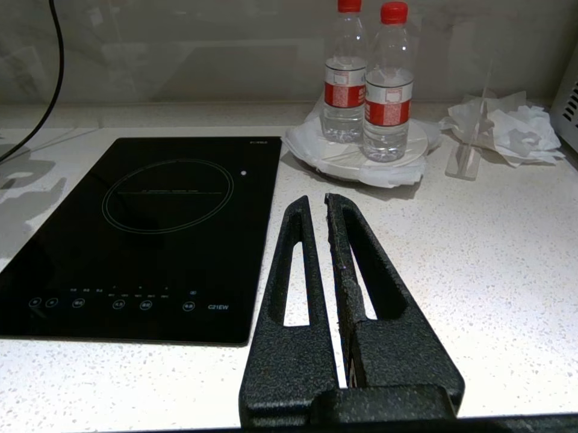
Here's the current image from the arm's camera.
Operator: How far away from the viewer does the spot at (456, 26) sit? Roughly is fine.
Robot: The spot at (456, 26) sits about 25 inches away.
Operator: Checking: how far is the spot at (493, 263) from my camera right now? Roughly is fine.
Robot: Approximately 17 inches.
Operator: Can you tell me which is farther away, the spot at (265, 213) or the speckled white counter @ (508, 252)?
Robot: That's the spot at (265, 213).
Operator: Tell me the distance from the viewpoint to the spot at (481, 47). Roughly is fine.
Robot: About 25 inches.
Operator: i need the depth for the spot at (424, 23)
Roughly is fine.
Robot: About 25 inches from the camera.
